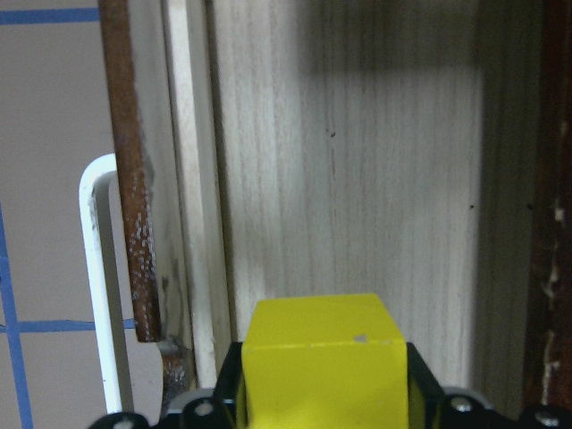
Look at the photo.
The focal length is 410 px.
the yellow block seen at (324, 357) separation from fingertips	3.6 centimeters
